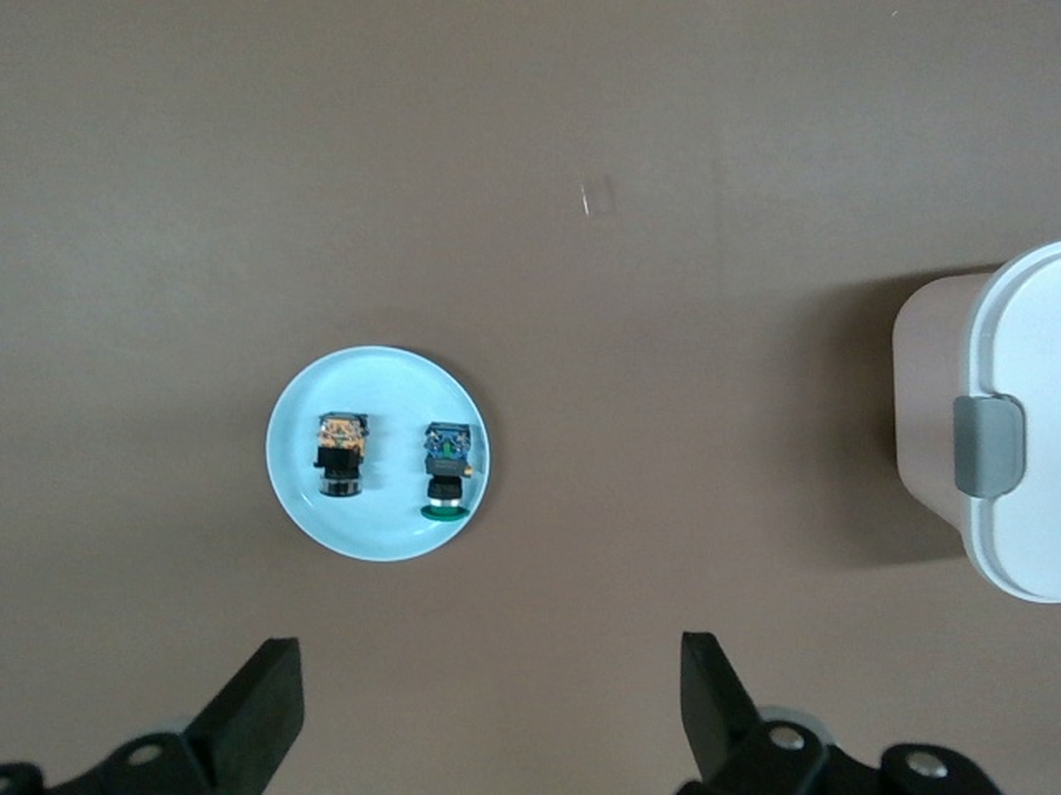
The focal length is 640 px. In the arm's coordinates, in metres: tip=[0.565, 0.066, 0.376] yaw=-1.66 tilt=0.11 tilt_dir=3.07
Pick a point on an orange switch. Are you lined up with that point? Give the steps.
Orange switch: at (340, 452)
Spot straight below the gripper: (522, 388)
Error right in the image ≈ -0.147 m
Error up in the image ≈ -0.044 m
Image right, in the arm's axes = (cos(yaw), sin(yaw)) = (cos(-1.66), sin(-1.66)) = (-0.089, -0.996)
Image up, in the arm's axes = (-sin(yaw), cos(yaw)) = (0.996, -0.089)
Move = error right × image right + error up × image up = -0.147 × (-0.089, -0.996) + (-0.044) × (0.996, -0.089) = (-0.031, 0.150) m
New position = tip + move = (0.565, 0.066) + (-0.031, 0.150) = (0.534, 0.216) m
Distance to move = √((-0.031)² + 0.150²) = 0.153 m
Lined up (within 0.02 m)? 0.153 ≥ 0.02, so no
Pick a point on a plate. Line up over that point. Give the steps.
Plate: at (378, 522)
Spot straight below the gripper: (522, 388)
Error right in the image ≈ -0.126 m
Error up in the image ≈ -0.115 m
Image right, in the arm's axes = (cos(yaw), sin(yaw)) = (cos(-1.66), sin(-1.66)) = (-0.089, -0.996)
Image up, in the arm's axes = (-sin(yaw), cos(yaw)) = (0.996, -0.089)
Move = error right × image right + error up × image up = -0.126 × (-0.089, -0.996) + (-0.115) × (0.996, -0.089) = (-0.103, 0.136) m
New position = tip + move = (0.565, 0.066) + (-0.103, 0.136) = (0.462, 0.202) m
Distance to move = √((-0.103)² + 0.136²) = 0.171 m
Lined up to begin with (within 0.02 m)? 0.171 ≥ 0.02, so no
